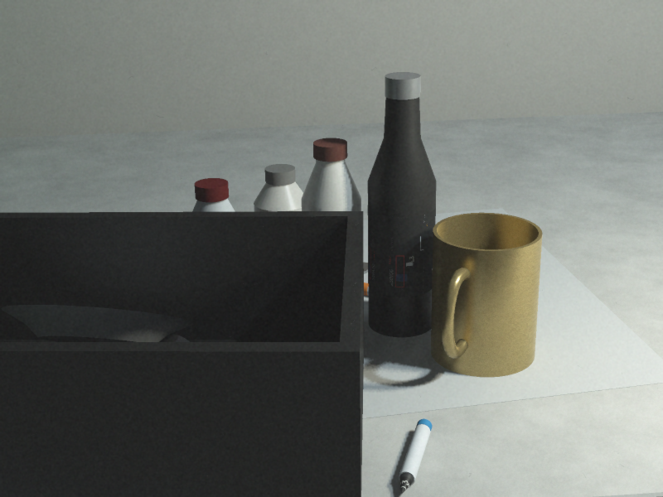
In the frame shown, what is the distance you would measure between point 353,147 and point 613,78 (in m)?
0.451

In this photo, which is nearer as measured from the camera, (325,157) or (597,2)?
(325,157)

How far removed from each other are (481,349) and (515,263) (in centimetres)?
7.9

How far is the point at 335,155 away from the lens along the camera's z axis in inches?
34.99

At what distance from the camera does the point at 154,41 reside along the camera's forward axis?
1544 millimetres

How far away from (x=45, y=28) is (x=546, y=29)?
75.9 cm

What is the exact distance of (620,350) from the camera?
892 mm

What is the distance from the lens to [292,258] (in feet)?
2.911

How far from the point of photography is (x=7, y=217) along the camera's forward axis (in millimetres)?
884

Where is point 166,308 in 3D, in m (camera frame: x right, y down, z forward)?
(-0.146, 0.053, 0.910)

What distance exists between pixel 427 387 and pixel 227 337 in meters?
0.191

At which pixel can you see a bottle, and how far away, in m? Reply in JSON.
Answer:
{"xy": [401, 217], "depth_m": 0.881}

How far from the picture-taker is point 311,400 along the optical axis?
656 mm

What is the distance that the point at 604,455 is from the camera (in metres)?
0.744

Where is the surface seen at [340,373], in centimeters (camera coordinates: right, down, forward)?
(0.5, 7.9, 64.7)

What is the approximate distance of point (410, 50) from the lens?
5.190 ft

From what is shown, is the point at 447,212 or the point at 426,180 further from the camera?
the point at 447,212

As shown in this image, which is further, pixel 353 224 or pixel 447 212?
pixel 447 212
